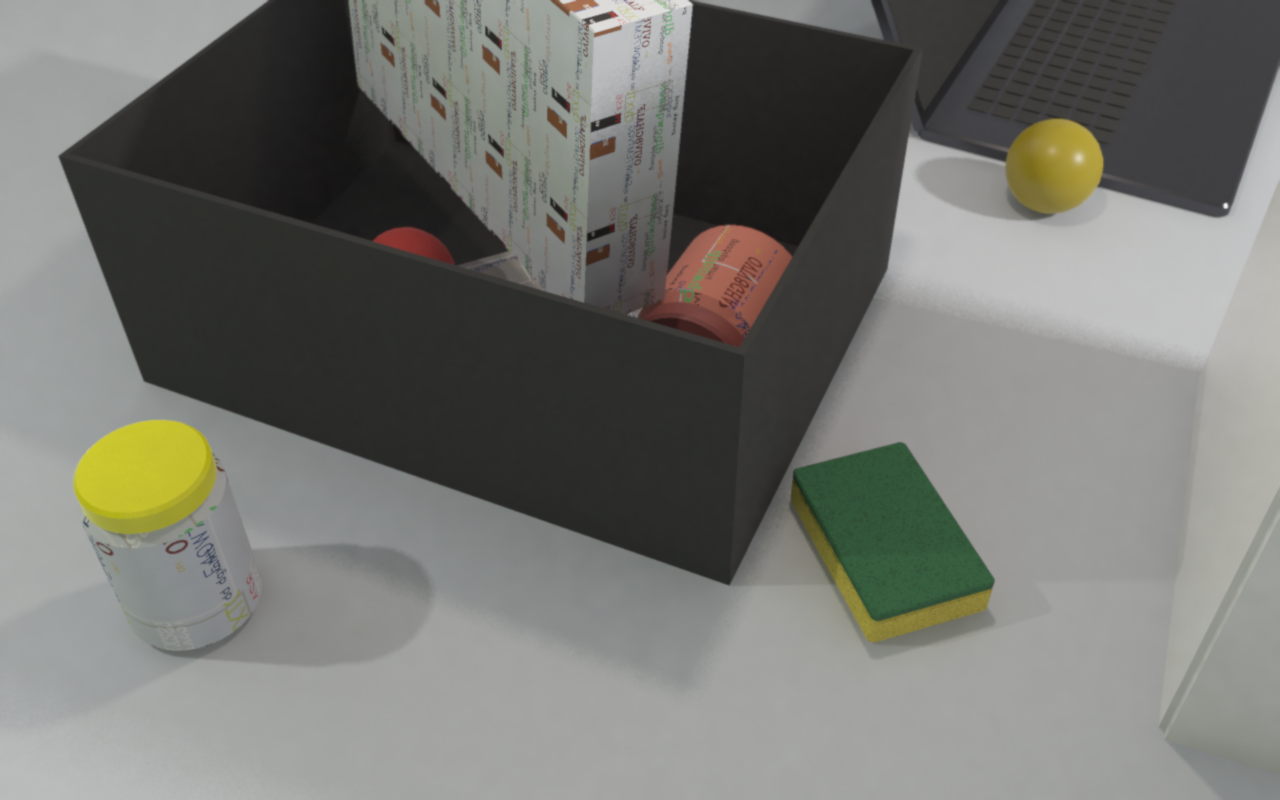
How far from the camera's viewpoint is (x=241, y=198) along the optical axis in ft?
2.821

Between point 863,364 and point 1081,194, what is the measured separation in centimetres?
22.0

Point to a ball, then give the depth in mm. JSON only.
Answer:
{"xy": [1054, 166], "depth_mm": 901}

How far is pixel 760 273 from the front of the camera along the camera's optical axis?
0.764m

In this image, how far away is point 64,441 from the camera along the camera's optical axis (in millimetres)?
791

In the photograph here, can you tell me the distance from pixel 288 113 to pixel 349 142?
0.081 meters

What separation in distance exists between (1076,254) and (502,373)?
45.7 cm

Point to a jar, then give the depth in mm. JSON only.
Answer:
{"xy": [168, 534], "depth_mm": 618}

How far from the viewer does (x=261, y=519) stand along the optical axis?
745 millimetres

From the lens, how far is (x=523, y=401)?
0.679 metres

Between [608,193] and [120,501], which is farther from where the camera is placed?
[608,193]

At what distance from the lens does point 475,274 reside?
0.633 m

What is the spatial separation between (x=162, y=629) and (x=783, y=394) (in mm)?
343

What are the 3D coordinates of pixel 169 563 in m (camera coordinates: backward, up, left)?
(-0.628, -0.079, 0.227)

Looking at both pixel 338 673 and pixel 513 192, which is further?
pixel 513 192

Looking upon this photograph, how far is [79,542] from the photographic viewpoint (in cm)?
73.4

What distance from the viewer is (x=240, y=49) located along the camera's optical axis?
2.678ft

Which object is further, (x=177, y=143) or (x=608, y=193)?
(x=177, y=143)

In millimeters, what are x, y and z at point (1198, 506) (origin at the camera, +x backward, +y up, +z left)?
(-698, -57, -300)
